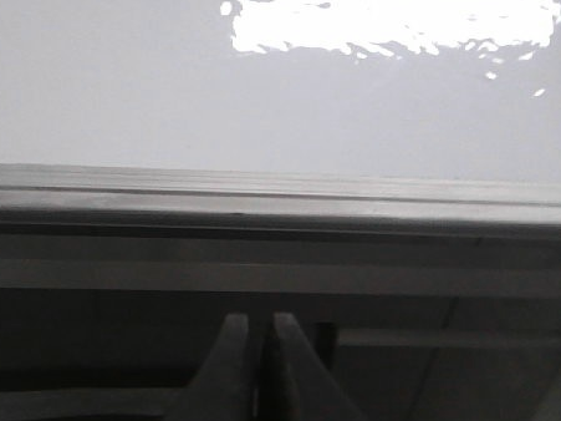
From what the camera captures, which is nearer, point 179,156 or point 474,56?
point 179,156

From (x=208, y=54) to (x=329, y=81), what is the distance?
0.05 m

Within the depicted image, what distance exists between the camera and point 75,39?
0.800ft

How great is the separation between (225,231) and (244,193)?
0.054 feet

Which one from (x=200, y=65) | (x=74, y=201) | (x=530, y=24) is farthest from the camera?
(x=530, y=24)

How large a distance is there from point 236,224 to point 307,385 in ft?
0.50

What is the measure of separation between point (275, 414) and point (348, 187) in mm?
163

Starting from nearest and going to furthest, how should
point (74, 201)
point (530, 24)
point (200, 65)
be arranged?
point (74, 201) < point (200, 65) < point (530, 24)

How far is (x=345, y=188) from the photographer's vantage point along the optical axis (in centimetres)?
24.7

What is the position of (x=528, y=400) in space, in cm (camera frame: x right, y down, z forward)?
(16.1, 12.3, 41.5)

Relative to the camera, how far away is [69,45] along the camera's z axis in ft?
0.80

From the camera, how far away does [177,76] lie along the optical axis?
0.811 feet

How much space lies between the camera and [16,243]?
0.773 feet

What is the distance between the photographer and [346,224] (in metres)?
0.24

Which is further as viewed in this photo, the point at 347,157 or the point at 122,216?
the point at 347,157

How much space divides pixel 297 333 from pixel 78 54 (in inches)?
7.18

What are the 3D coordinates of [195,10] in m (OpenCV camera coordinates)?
(-0.035, -0.083, 0.252)

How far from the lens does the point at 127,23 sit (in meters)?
0.25

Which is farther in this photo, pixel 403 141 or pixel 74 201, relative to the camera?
pixel 403 141

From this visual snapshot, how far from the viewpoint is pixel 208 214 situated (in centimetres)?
23.5

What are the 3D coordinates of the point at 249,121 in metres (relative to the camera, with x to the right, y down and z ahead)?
(-0.013, -0.036, 0.249)

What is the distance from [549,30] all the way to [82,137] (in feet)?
0.67

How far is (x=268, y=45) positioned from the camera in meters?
0.26
